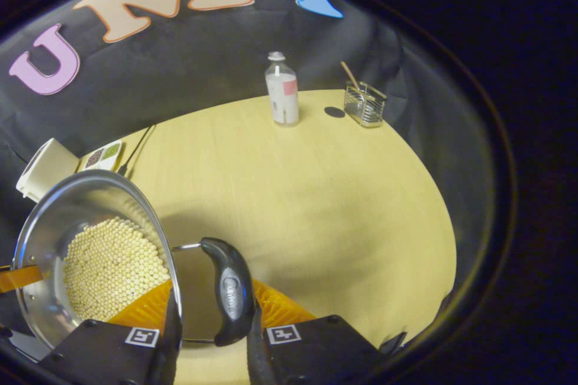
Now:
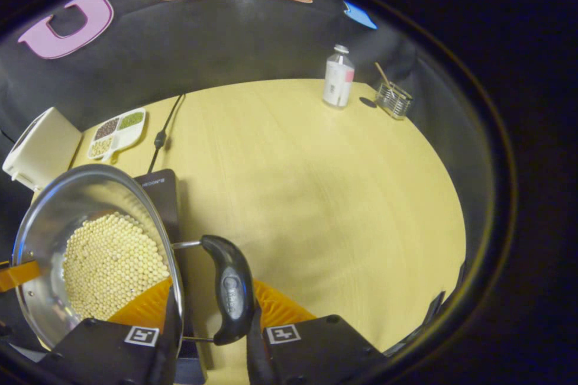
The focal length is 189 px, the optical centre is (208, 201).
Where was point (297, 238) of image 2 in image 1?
[196, 256]
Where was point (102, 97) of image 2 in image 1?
[89, 130]
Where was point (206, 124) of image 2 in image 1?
[158, 155]
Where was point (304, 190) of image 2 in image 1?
[213, 214]
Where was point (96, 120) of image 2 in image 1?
[89, 148]
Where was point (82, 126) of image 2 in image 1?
[79, 152]
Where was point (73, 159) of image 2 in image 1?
hidden
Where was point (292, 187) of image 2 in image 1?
[203, 212]
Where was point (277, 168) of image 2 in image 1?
[197, 195]
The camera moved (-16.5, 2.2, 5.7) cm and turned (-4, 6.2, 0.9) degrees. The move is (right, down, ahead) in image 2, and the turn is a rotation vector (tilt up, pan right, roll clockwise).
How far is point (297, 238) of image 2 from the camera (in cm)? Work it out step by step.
Same point in image 1: (196, 256)
Lens distortion: too large to triangulate
Depth ≈ 22.5 cm
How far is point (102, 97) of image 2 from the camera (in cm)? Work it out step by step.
Same point in image 1: (89, 130)
Lens distortion: too large to triangulate
Depth ≈ 38.0 cm
